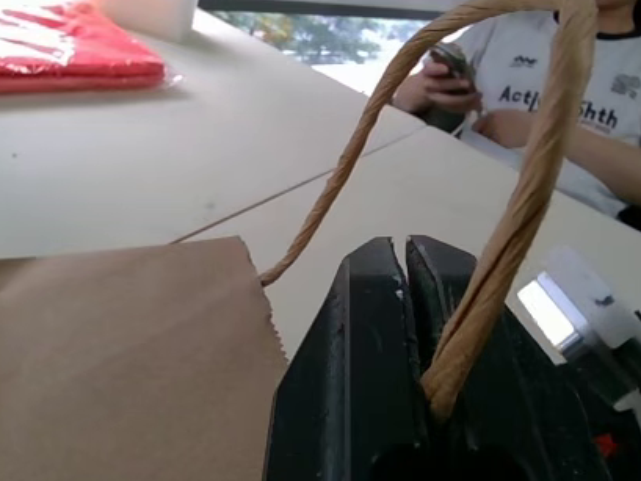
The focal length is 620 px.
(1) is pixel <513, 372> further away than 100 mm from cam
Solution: No
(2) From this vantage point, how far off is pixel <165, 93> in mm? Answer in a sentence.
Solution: The camera's distance to pixel <165, 93> comes out to 576 mm.
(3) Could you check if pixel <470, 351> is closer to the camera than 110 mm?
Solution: Yes
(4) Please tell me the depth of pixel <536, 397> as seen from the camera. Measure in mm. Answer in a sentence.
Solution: The distance between the lens and pixel <536, 397> is 61 mm.
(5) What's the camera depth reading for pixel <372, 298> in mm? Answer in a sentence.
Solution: The range from the camera to pixel <372, 298> is 72 mm.
